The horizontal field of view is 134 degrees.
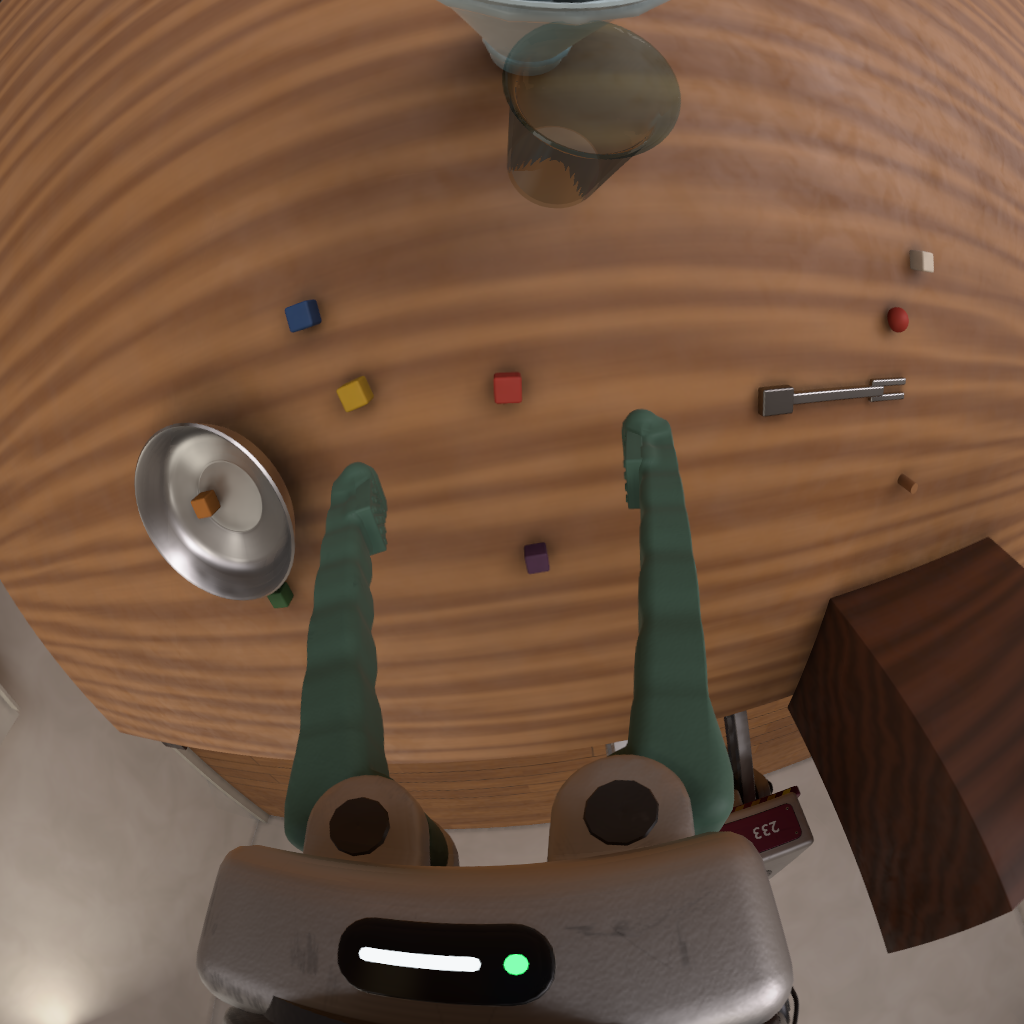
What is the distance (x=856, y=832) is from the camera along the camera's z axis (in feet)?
0.970

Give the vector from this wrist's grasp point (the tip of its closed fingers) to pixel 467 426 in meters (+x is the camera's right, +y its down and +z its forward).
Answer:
(-0.026, -0.040, 0.129)

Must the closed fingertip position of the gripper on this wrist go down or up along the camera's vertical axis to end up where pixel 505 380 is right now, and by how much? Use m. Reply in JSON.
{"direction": "up", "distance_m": 0.063}

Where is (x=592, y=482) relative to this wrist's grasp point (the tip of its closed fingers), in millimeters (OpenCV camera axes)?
(65, -2, 153)

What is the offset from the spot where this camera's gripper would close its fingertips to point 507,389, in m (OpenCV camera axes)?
(0.002, -0.058, 0.099)

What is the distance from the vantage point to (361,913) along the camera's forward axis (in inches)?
1.04

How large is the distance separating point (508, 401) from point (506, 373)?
0.066 feet

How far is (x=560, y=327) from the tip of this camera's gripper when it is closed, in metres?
0.144

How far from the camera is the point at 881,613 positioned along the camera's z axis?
354 mm

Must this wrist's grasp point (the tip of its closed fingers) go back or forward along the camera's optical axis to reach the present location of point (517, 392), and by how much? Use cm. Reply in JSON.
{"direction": "forward", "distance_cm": 10.0}

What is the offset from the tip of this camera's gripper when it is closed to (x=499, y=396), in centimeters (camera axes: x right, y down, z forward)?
(-0.3, -5.4, 10.1)

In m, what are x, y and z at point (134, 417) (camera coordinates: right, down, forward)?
(-0.335, -0.084, 0.281)

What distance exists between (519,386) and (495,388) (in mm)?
15

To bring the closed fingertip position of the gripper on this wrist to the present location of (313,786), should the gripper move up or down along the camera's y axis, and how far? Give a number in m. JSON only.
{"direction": "down", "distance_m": 0.063}

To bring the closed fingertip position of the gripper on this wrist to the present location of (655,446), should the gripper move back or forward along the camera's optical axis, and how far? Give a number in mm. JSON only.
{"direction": "back", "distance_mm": 32}

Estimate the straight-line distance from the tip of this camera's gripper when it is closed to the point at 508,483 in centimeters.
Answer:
15.2

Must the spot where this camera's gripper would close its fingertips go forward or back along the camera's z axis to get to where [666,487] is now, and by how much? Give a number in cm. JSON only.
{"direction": "back", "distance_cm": 5.8}

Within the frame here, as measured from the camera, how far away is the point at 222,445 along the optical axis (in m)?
0.287

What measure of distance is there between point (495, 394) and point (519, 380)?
0.058 feet

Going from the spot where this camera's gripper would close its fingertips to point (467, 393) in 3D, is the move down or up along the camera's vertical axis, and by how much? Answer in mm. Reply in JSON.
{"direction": "up", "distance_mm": 61}
